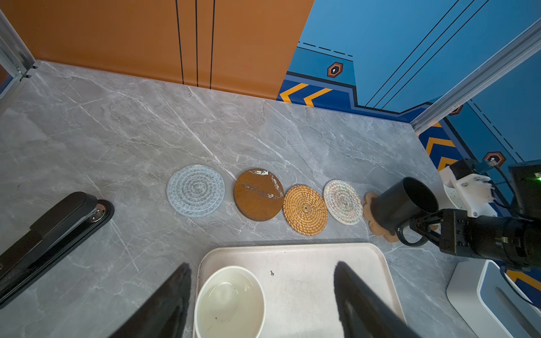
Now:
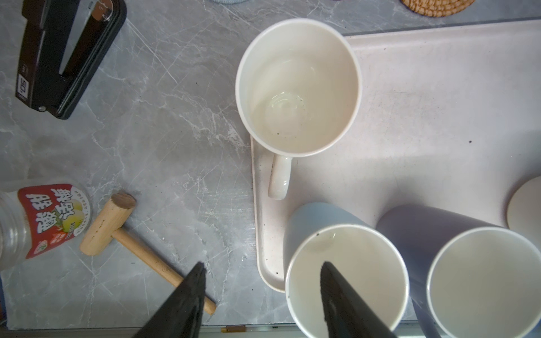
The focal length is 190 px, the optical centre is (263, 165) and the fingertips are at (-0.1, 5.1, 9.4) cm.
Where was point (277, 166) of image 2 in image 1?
out of view
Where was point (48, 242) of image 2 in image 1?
out of view
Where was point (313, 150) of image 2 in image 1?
out of view
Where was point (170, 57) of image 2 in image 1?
[138, 250]
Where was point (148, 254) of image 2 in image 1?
out of view
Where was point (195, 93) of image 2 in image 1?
[153, 281]
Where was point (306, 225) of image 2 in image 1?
out of view
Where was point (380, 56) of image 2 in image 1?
[282, 256]
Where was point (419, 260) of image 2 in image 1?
out of view
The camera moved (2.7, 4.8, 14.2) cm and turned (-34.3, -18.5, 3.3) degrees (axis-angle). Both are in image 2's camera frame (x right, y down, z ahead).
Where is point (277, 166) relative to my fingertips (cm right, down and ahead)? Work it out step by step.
In image 1: out of view, so can't triangulate
Depth ≈ 13.9 cm
Right of the camera = (x - centre x) · depth / focal length = (277 - 263) · 13.9 / 190 = 1.0 cm
Down from the camera = (y - centre y) · depth / focal length = (166 - 165) · 13.9 / 190 = 0.1 cm
From the fingertips = (right, down, depth) - fingertips = (1.0, 0.1, 13.9) - (-0.1, 5.1, 9.4) = (1.1, -5.0, 4.5) cm
If I closed now, would that point be between the fingertips? no
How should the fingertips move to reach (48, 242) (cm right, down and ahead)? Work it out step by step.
In image 1: out of view, so can't triangulate
Depth ≈ 20.3 cm
Right of the camera ≈ -23.1 cm
Down from the camera ≈ 7.7 cm
From the fingertips = (right, down, depth) - fingertips = (-23.1, 7.7, 20.3) - (-0.1, 5.1, 9.4) = (-23.0, 2.6, 10.9) cm
If I closed now, would that point be between the fingertips? no
